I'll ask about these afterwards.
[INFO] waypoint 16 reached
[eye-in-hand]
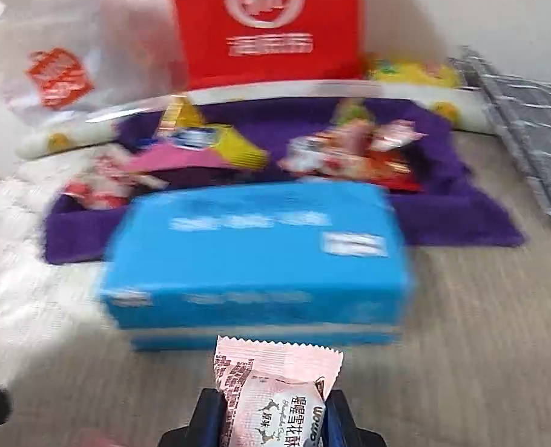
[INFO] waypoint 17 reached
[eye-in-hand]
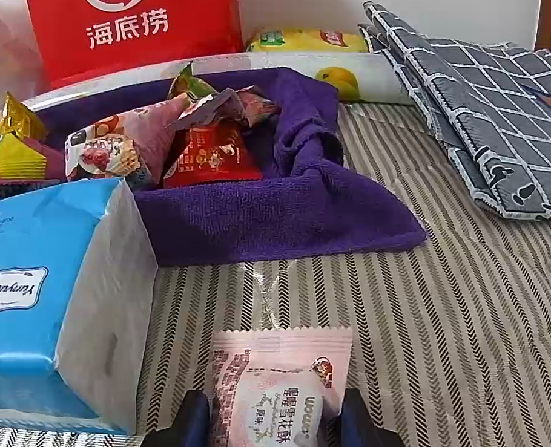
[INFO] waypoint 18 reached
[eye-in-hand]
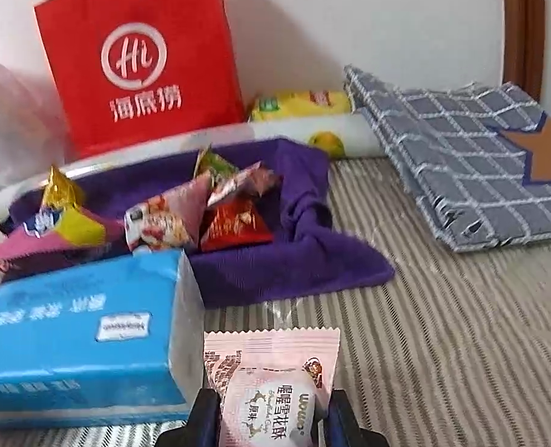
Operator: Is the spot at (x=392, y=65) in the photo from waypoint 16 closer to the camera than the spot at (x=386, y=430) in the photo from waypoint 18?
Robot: Nope
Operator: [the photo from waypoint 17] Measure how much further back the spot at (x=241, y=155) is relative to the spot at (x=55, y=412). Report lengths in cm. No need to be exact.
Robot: Approximately 13 cm
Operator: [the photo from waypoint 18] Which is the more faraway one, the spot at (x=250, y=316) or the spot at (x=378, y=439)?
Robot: The spot at (x=250, y=316)
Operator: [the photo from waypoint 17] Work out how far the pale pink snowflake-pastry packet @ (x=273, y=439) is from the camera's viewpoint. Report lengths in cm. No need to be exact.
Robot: Approximately 9 cm
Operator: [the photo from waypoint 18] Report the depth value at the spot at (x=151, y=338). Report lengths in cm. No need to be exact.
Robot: Approximately 15 cm
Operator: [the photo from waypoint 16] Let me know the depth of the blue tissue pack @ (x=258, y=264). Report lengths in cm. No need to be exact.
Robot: Approximately 18 cm
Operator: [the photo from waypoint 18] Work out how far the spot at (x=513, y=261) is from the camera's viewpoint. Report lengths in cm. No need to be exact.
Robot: Approximately 26 cm
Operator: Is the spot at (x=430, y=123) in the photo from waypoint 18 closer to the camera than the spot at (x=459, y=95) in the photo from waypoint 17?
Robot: Nope
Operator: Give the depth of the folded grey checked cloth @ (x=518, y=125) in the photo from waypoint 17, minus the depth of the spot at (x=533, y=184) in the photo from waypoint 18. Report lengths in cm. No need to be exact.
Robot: -6 cm
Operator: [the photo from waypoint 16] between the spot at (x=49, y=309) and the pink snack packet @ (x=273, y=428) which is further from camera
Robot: The spot at (x=49, y=309)
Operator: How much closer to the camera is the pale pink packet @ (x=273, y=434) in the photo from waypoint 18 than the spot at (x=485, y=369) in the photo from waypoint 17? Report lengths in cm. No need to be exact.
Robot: 3 cm
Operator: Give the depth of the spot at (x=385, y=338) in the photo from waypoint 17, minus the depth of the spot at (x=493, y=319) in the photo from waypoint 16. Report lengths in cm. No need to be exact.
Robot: -7 cm
